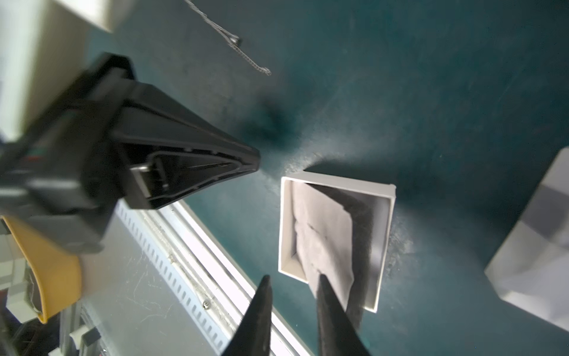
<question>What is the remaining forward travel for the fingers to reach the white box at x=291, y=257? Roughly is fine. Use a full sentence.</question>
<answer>To be level with the white box at x=291, y=257, the gripper must still advance 2 inches.</answer>
